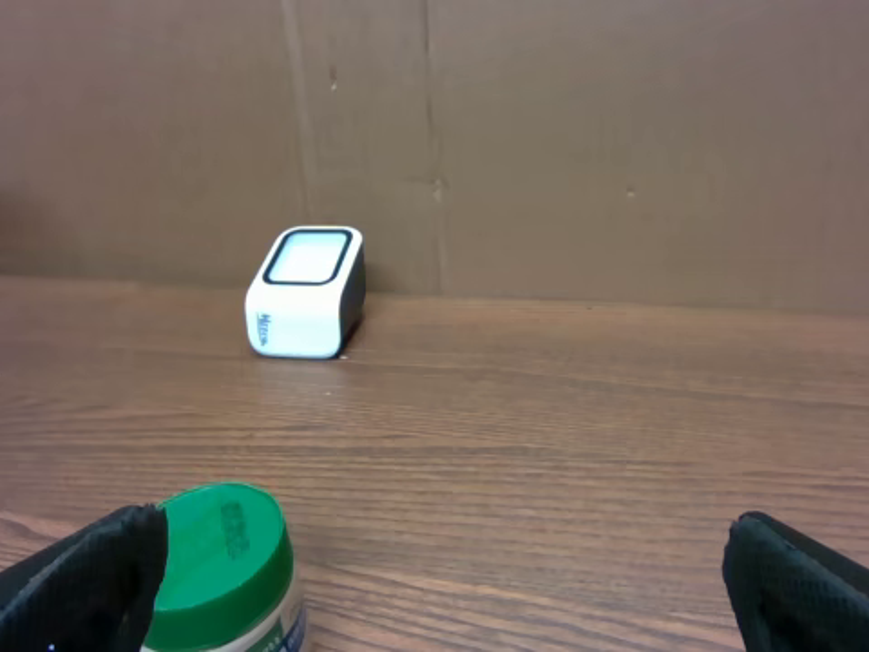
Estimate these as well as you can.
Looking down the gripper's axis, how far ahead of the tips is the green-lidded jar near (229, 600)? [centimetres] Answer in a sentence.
The green-lidded jar near (229, 600) lies ahead of the gripper tips, along the gripper axis, by 7.9cm.
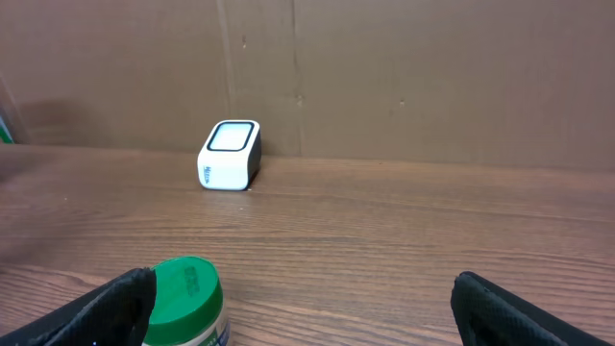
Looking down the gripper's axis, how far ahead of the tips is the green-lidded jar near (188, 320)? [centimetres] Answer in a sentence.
The green-lidded jar near (188, 320) lies ahead of the gripper tips, along the gripper axis, by 7.9cm.
